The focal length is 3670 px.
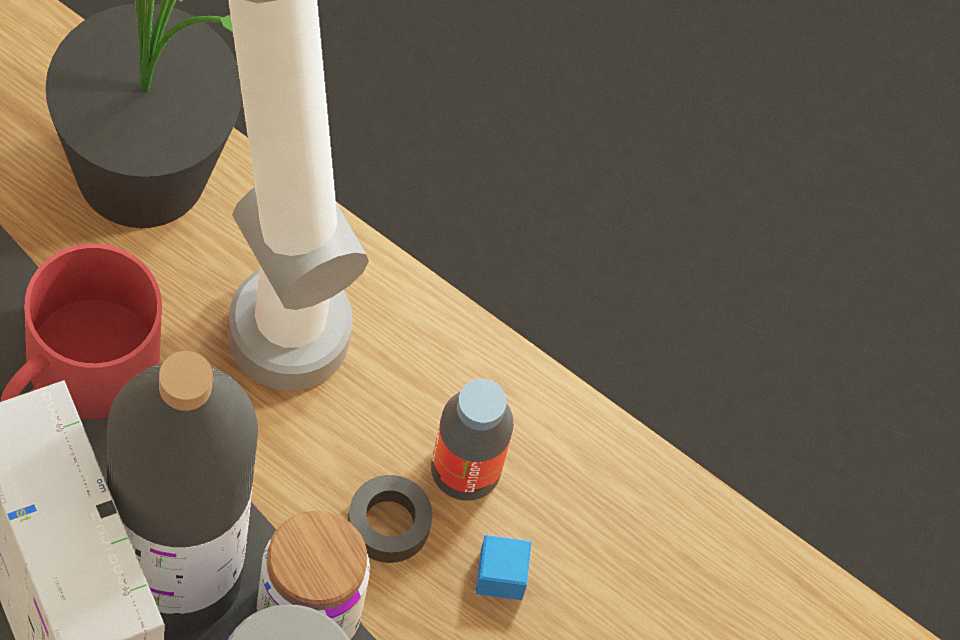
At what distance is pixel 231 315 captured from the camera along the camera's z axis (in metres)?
2.40

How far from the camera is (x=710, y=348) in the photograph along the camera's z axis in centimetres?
338.7

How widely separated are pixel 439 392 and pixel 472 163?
3.394 feet

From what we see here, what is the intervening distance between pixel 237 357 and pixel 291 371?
0.140 feet

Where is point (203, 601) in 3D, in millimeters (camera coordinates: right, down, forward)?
(-172, 176, 2292)

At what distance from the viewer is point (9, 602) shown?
228.6cm

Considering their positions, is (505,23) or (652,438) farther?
(505,23)

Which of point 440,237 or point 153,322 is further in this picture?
point 440,237

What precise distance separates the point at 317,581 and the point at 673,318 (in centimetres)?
118.6

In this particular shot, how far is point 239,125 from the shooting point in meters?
3.44

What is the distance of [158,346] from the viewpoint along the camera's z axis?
2.37 metres

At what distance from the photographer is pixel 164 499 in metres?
2.13

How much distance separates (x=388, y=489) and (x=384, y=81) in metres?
1.15

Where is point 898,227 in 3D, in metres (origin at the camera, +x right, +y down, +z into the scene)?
(0.394, -0.087, 3.459)

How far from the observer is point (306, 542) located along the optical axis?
2.27 m

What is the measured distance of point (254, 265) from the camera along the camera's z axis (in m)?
2.45

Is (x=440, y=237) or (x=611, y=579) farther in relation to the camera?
(x=440, y=237)
